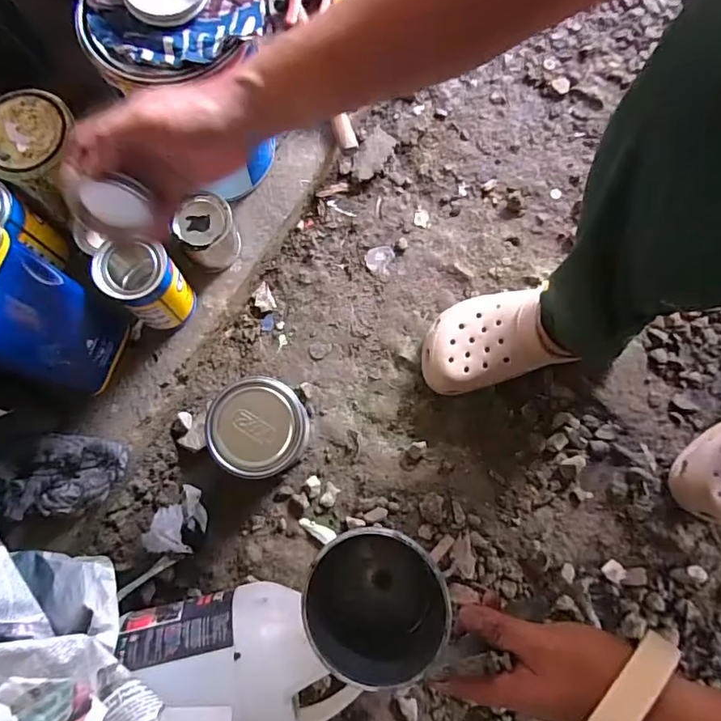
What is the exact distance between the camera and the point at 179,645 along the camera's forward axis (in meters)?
0.460

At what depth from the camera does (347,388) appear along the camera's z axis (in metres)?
0.660

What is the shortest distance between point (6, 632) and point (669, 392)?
0.803m

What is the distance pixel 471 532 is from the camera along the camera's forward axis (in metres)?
0.643

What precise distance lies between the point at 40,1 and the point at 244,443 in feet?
2.311

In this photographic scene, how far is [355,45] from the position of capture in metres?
0.344

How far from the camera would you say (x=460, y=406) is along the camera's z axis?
2.192 feet

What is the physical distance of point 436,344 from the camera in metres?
0.631

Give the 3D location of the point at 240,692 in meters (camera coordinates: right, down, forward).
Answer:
(-0.110, 0.303, 0.444)

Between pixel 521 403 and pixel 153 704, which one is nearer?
pixel 153 704

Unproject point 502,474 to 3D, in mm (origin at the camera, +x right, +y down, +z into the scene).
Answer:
(181, 147, 659)

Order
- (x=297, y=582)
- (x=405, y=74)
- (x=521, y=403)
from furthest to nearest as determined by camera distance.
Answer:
(x=521, y=403) → (x=297, y=582) → (x=405, y=74)

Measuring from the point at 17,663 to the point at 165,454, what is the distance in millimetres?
256

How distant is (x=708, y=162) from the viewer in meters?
0.263

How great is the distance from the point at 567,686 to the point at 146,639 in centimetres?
37.3

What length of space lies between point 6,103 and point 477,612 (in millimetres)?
658

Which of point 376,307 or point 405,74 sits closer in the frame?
point 405,74

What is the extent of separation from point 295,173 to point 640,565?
66.2cm

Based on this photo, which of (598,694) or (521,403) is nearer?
(598,694)

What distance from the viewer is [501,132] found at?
30.08 inches

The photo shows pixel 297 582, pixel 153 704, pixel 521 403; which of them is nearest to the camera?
pixel 153 704

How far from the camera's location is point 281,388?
0.525 m

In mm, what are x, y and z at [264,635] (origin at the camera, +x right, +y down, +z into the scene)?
(-95, 267, 474)
